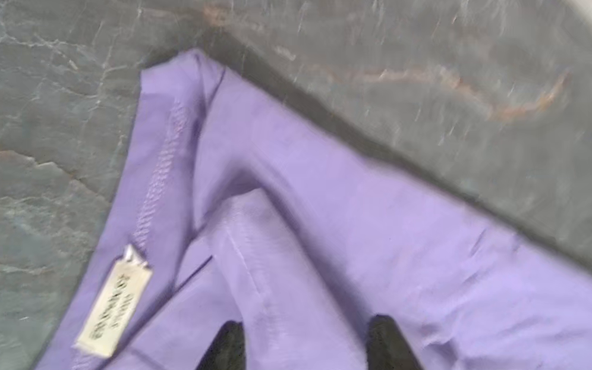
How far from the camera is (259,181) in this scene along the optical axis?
219 millimetres

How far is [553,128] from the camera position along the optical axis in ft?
0.990

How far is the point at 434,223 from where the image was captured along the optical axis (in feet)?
0.871

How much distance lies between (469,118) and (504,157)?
4.3cm

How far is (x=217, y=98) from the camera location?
8.03 inches

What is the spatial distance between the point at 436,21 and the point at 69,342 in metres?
0.264

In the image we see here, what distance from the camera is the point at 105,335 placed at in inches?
7.93

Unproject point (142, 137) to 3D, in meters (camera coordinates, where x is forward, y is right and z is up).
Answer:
(0.196, -0.074, 0.023)

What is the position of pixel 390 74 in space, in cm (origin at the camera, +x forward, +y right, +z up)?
(24.3, 6.0, 6.6)

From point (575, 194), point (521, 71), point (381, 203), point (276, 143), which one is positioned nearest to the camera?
point (276, 143)

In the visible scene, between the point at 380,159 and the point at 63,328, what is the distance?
181mm

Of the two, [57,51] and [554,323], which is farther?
[554,323]

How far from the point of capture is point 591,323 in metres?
0.334

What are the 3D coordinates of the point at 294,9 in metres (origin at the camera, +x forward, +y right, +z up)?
(0.216, -0.001, 0.094)

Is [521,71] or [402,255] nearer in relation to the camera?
[402,255]

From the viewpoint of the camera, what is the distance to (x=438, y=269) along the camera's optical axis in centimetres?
27.0

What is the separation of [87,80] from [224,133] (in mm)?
68

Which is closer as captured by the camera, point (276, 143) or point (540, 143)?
point (276, 143)

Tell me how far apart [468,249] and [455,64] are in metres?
0.118

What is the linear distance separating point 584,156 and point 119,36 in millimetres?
348

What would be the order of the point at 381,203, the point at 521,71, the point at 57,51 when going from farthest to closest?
the point at 521,71 → the point at 381,203 → the point at 57,51

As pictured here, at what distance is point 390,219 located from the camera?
253 millimetres

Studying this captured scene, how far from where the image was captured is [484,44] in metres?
0.269
